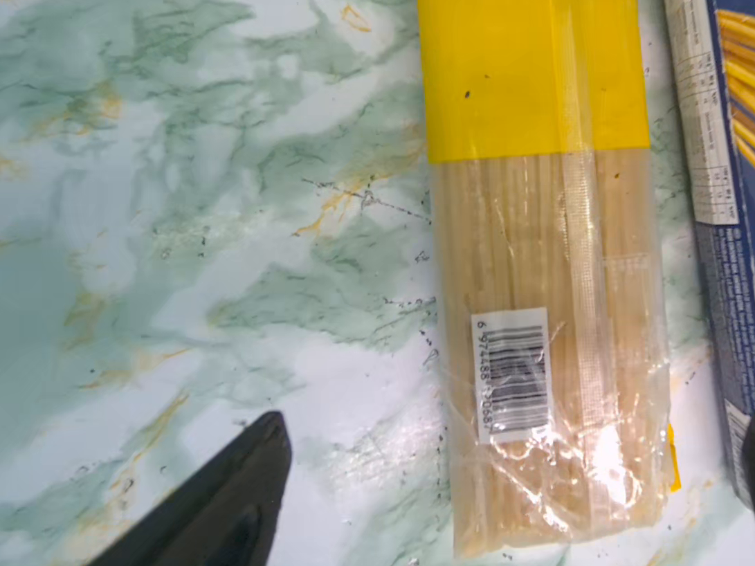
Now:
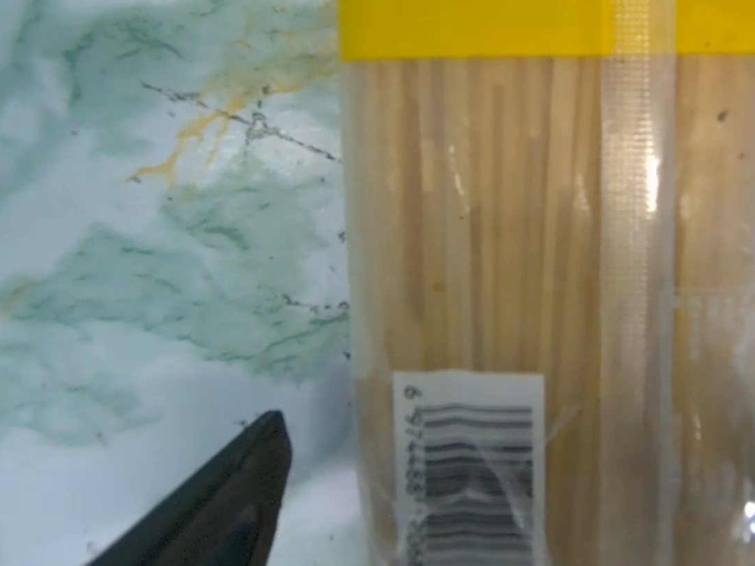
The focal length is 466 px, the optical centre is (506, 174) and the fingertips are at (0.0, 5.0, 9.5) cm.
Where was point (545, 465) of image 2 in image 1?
[550, 354]
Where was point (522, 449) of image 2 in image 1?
[538, 347]
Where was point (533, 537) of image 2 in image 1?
[547, 394]
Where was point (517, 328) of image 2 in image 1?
[531, 285]
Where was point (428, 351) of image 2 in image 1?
[487, 303]
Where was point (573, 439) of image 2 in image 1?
[562, 338]
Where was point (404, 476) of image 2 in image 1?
[479, 370]
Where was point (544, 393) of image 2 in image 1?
[546, 317]
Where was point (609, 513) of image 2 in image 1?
[584, 373]
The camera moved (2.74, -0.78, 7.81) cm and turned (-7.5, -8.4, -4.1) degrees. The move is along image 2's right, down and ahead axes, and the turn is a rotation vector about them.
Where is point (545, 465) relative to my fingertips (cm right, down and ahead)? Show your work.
In image 1: (550, 354)
Lens distortion: small
Without the rotation = (550, 354) rotated by (7.5, 8.4, 4.1) degrees = (606, 295)
Shift in y = 295 - 465 = -170 px
Pixels from centre = 295 - 174 = 121 px
Depth = (focal length * move down - pixels from centre * move ahead) / shift = (466 * (-0.78) - 121 * 7.81) / (-170) = (-363.48 - 945.01) / (-170) = -1308.49 / (-170) = 7.7 cm
Right of the camera ≈ 0.6 cm
Down from the camera ≈ 4.5 cm
From the fingertips = (right, down, depth) - fingertips = (0.6, 4.5, 7.7) - (0.0, 5.0, 9.5) = (0.6, -0.5, -1.8) cm
Would closing now pinch that exact spot? maybe
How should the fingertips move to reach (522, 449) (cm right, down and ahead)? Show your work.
In image 1: (538, 347)
Lens distortion: small
Without the rotation = (538, 347) rotated by (7.5, 8.4, 4.1) degrees = (595, 287)
Shift in y = 287 - 449 = -162 px
Pixels from centre = 287 - 174 = 113 px
Depth = (focal length * move down - pixels from centre * move ahead) / shift = (466 * (-0.78) - 113 * 7.81) / (-162) = (-363.48 - 882.53) / (-162) = -1246.01 / (-162) = 7.7 cm
Right of the camera ≈ 0.3 cm
Down from the camera ≈ 4.3 cm
From the fingertips = (right, down, depth) - fingertips = (0.3, 4.3, 7.7) - (0.0, 5.0, 9.5) = (0.3, -0.7, -1.8) cm
Would closing now pinch that exact spot? maybe
